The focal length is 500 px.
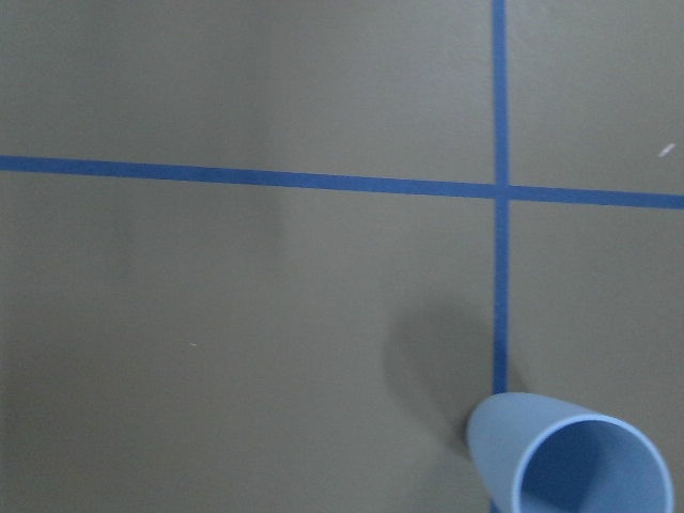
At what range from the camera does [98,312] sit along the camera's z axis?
327 millimetres

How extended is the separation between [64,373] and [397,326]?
0.723 feet

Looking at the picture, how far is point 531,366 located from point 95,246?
303 millimetres

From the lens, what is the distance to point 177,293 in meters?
0.330

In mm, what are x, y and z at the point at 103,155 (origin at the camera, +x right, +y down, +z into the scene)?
(-159, -69, 331)

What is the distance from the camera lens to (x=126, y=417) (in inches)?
12.78

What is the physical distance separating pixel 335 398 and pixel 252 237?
0.120 m

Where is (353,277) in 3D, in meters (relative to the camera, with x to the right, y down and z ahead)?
(0.007, 0.012, 0.335)

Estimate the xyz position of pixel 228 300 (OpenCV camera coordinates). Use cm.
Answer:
(-7.6, 2.8, 33.1)

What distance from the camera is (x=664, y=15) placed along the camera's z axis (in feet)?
1.157

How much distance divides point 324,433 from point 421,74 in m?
0.253

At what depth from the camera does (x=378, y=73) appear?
1.121 feet

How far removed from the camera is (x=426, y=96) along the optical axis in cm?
34.3

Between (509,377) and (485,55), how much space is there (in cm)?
22.3

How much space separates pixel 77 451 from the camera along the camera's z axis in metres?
0.322

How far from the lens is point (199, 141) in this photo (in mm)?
334

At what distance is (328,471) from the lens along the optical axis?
0.329 metres

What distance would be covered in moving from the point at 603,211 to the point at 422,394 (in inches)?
7.03
